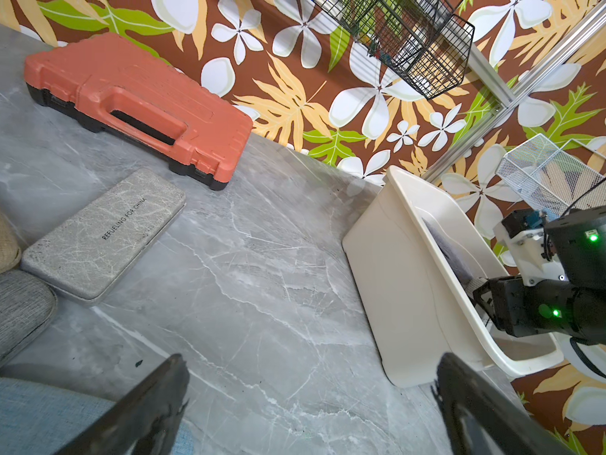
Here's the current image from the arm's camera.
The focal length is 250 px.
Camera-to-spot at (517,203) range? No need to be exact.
66 cm
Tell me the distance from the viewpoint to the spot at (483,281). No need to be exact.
42 cm
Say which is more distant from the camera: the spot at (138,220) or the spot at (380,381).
the spot at (380,381)
